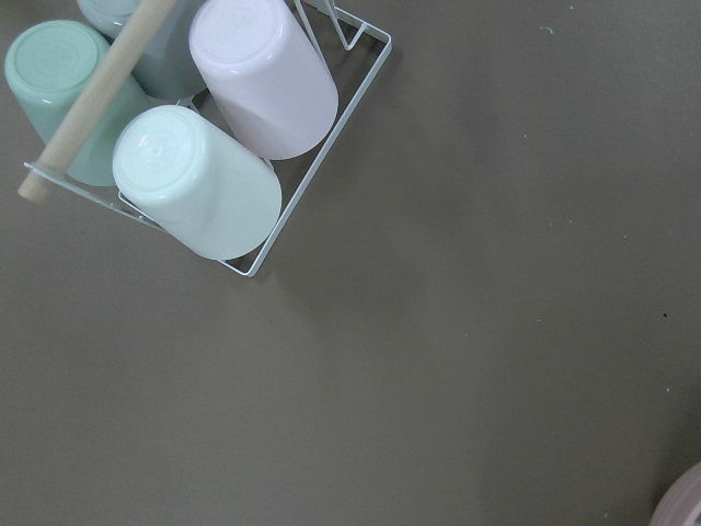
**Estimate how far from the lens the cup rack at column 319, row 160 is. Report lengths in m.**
0.412

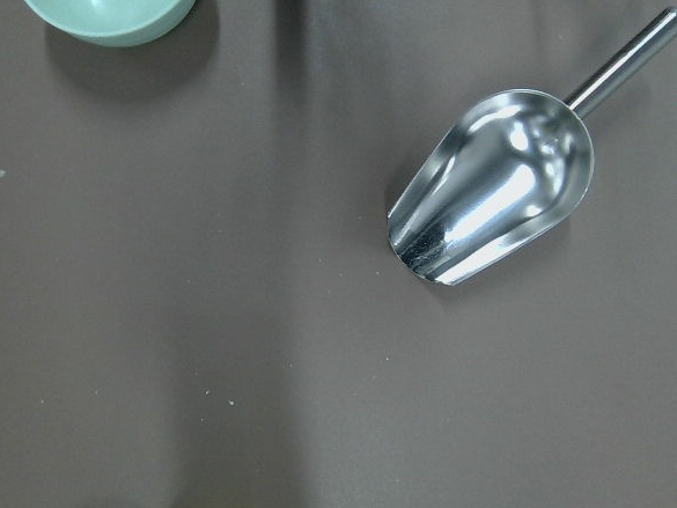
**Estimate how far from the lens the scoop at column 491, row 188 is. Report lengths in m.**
0.372

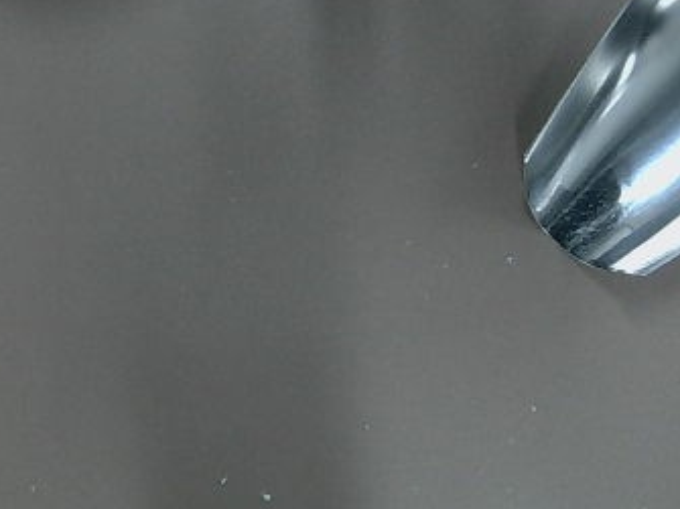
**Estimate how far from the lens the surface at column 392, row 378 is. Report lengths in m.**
0.396

